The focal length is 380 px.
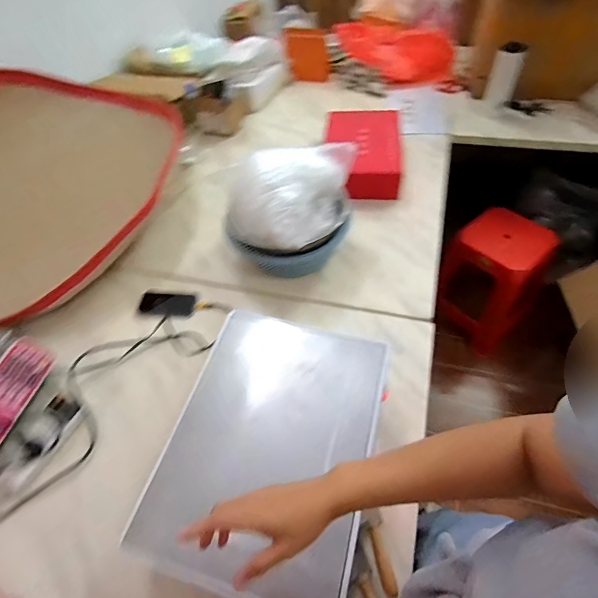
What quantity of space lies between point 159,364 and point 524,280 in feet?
4.11

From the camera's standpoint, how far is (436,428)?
137.5cm

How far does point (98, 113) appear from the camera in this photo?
4.639 feet

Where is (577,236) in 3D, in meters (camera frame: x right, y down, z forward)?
(1.213, -0.274, 1.650)

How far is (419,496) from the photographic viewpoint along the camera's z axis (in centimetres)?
38.1

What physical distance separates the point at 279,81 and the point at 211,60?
0.29 m

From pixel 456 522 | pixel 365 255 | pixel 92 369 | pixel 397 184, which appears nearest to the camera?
pixel 456 522

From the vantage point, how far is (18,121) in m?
1.25

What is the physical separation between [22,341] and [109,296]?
8.36 inches

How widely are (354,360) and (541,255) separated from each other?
104.1 cm

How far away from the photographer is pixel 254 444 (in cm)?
61.5

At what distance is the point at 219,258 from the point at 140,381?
1.251 ft

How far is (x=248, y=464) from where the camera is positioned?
598 mm

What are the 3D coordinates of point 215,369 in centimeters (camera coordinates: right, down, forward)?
(-14.7, 12.3, 66.5)

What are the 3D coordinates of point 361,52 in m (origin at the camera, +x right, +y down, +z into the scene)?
(0.250, -0.985, 1.510)

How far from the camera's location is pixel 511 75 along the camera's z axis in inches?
48.62

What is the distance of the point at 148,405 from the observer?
0.79 meters

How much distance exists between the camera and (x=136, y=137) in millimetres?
1503

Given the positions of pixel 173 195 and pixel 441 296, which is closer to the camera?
pixel 173 195

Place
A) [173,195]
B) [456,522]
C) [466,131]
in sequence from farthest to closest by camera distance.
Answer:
[466,131]
[173,195]
[456,522]

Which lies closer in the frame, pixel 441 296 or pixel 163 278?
pixel 163 278

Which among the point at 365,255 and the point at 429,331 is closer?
the point at 429,331

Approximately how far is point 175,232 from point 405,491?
3.044 ft
